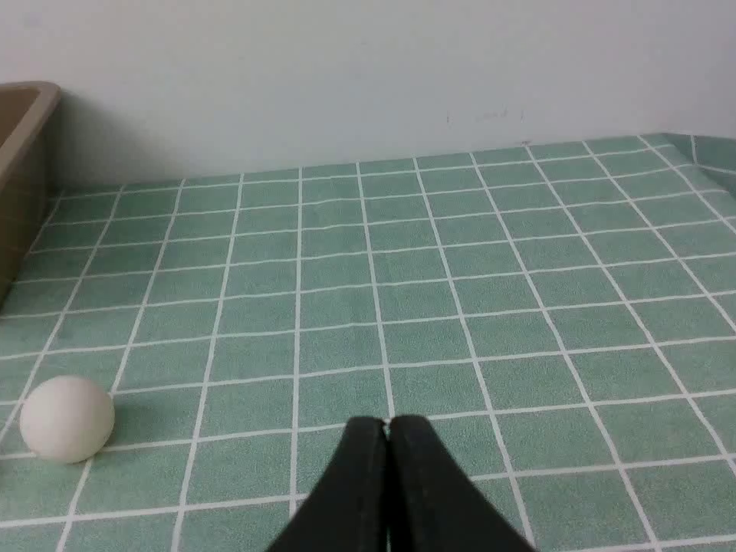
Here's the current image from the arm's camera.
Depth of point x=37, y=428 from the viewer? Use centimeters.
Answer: 31.1cm.
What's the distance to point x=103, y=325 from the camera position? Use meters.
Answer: 0.419m.
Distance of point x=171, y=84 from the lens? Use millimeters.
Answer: 547mm.
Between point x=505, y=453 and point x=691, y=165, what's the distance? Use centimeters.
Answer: 33.6cm.
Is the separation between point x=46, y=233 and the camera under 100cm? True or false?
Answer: True.
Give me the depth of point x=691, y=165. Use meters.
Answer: 0.542m.
